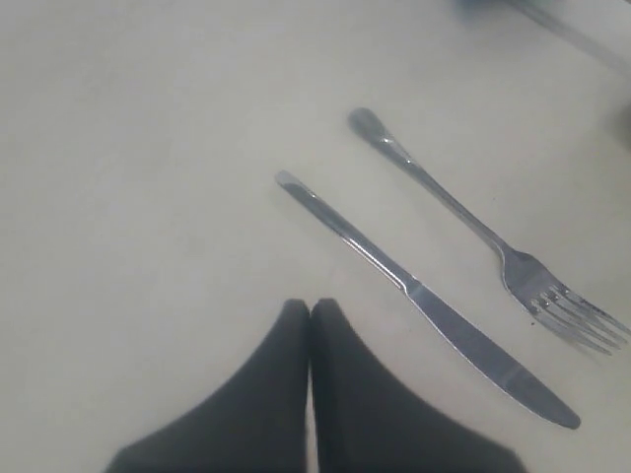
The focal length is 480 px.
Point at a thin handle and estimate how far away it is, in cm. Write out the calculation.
Position in the image: (301, 192)
Edges: (278, 174), (410, 285)
Apparent size = sqrt((410 - 278)^2 + (285 - 174)^2) = 172 px
True size ≈ 11.1 cm
Distance from the camera = focal length * true size / apparent size = 480 * 11.1 / 172 = 31.0 cm
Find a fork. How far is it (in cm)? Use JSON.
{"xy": [555, 305], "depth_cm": 26.6}
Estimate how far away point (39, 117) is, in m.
0.365
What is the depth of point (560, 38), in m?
0.355
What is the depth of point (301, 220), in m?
0.304
